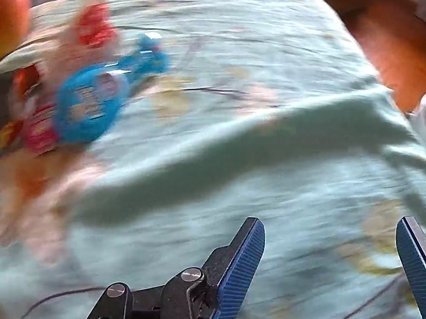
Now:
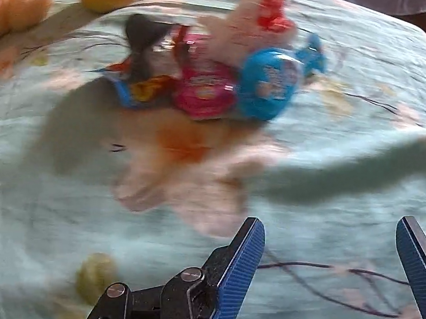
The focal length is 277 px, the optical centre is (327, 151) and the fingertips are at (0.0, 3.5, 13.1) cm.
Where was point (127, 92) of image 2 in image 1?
out of view
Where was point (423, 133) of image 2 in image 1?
[266, 117]
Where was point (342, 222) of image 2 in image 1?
[150, 242]
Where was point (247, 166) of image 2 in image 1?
[67, 193]
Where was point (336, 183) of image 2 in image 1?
[143, 198]
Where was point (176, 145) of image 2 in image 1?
[26, 183]
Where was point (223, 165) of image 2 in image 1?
[54, 194]
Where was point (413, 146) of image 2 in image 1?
[246, 136]
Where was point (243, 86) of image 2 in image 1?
[59, 114]
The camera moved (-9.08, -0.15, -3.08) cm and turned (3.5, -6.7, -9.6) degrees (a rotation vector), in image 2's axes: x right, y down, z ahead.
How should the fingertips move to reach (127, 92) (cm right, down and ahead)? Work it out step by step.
Same point in image 1: out of view, so can't triangulate
Estimated depth ≈ 13.4 cm
Right of the camera ≈ -12.2 cm
Down from the camera ≈ -3.6 cm
From the fingertips = (right, down, depth) - fingertips = (-12.2, -3.6, 13.4) - (0.0, 3.5, 13.1) = (-12.2, -7.1, 0.3) cm
Would closing now pinch that exact spot? no
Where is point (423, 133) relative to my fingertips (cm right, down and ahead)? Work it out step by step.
Same point in image 1: (266, 117)
Lens distortion: small
Corrected for the turn = (266, 117) rotated by (-3.5, 6.7, 9.6) degrees = (304, 128)
Disparity in x = 304 - 423 = -119 px
Pixels from centre = 304 - 327 = -23 px
Depth = (focal length · move right - pixels from centre · move ahead) / disparity = (277 · (-9.08) - (-23) · (-3.08)) / (-119) = (-2515.16 - 70.84) / (-119) = -2586 / (-119) = 21.7 cm
Right of the camera ≈ 7.9 cm
Down from the camera ≈ -1.5 cm
From the fingertips = (right, down, depth) - fingertips = (7.9, -1.5, 21.7) - (0.0, 3.5, 13.1) = (7.9, -5.0, 8.6) cm
Would closing now pinch that exact spot? no
